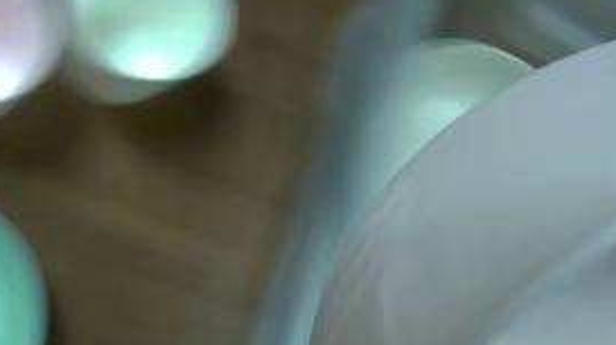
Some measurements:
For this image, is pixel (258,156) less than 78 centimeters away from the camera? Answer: Yes.
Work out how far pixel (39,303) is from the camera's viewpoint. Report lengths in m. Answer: 0.381
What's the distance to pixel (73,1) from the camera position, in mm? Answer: 340
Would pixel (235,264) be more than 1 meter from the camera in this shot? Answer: No.
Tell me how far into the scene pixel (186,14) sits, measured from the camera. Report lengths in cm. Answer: 37.3
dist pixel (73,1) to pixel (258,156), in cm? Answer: 15.3
